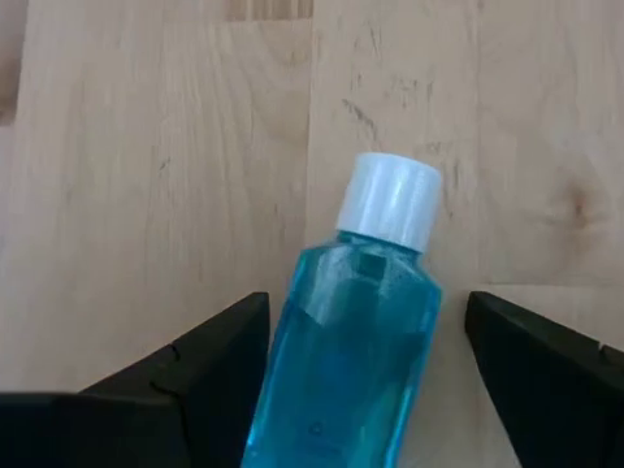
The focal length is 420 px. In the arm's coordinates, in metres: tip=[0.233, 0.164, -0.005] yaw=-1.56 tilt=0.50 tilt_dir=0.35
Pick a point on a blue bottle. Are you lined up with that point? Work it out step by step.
Blue bottle: pixel (346, 351)
Spot straight below the gripper: (368, 306)
Offset right in the image: about -0.004 m
Offset up in the image: about -0.008 m
Image right, in the arm's axes = (cos(yaw), sin(yaw)) = (cos(-1.56), sin(-1.56)) = (0.011, -1.000)
Image up, in the arm's axes = (-sin(yaw), cos(yaw)) = (1.000, 0.011)
Move = offset right * image right + offset up * image up = -0.004 * (0.011, -1.000) + (-0.008) * (1.000, 0.011) = (-0.008, 0.004) m
Goal = tip + move = (0.233, 0.164) + (-0.008, 0.004) = (0.225, 0.168) m
Length of the move = sqrt((-0.008)^2 + 0.004^2) = 0.009 m
Lined up (within 0.02 m)? 0.009 < 0.02, so yes
